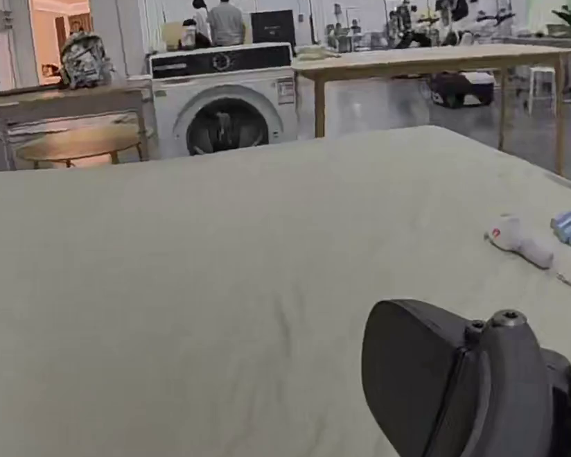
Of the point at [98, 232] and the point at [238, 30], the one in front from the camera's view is the point at [98, 232].
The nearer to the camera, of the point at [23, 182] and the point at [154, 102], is the point at [23, 182].
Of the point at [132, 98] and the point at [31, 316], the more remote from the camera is the point at [132, 98].
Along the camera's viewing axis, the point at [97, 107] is 1.53 metres out.
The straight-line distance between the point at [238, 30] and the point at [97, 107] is 4.23 metres.
